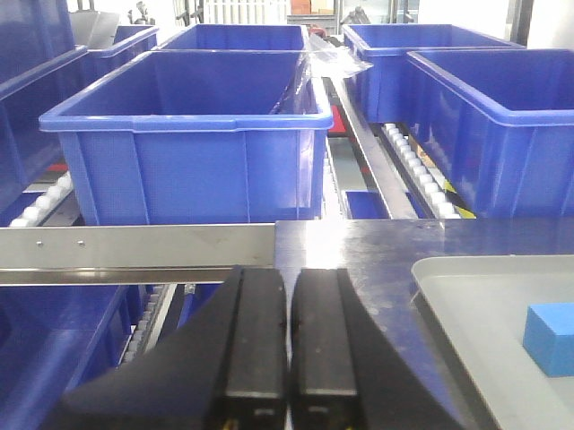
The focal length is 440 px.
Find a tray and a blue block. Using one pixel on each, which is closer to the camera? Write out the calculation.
Tray: at (467, 296), depth ≈ 39.0 cm
Blue block: at (548, 337), depth ≈ 29.3 cm
Compare the depths: 29.3 < 39.0
Closer to the camera: blue block
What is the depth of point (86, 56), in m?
0.89
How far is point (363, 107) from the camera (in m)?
1.02
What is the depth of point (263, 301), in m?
0.10
